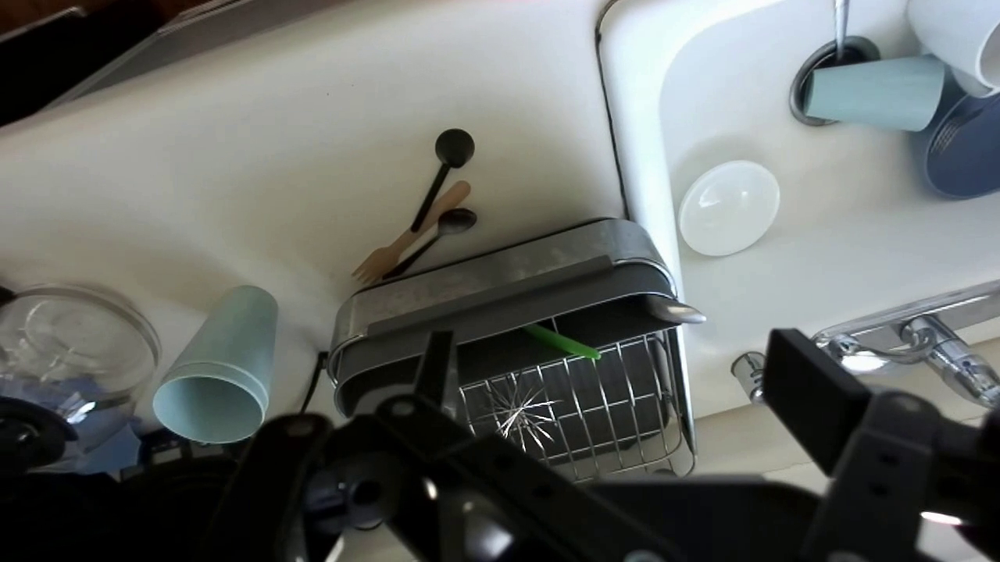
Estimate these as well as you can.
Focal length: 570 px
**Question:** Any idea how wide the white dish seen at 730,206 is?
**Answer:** 5.5in wide.

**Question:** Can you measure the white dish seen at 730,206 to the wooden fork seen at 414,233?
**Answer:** It's about 17.6in.

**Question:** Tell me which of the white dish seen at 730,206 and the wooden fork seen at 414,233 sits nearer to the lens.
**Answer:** the wooden fork

